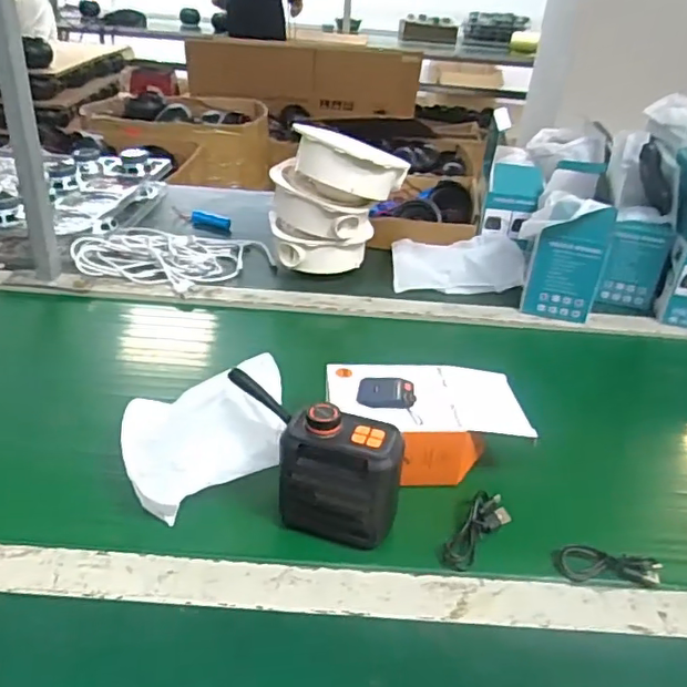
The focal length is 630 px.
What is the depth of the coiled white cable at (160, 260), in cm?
88.6
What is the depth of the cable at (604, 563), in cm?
47.4
